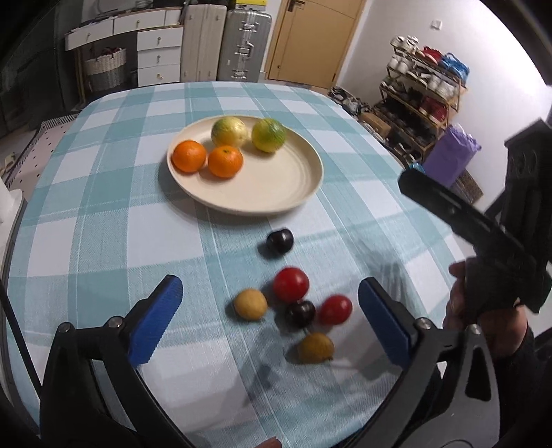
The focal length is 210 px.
Compared with the plate at <271, 184>, the small orange fruit at <188, 158> sits to the left in the photo.
Along the image's vertical axis, the yellow-green fruit at <250, 304> is displaced from the small orange fruit at <188, 158> in this direction: down.
Pushing the plate at <271, 184> to the small red fruit at <290, 285> moves it, in depth from the camera, closer
the depth move for the plate at <271, 184> to reach the yellow-green fruit at <250, 304>, relative to the camera, is closer
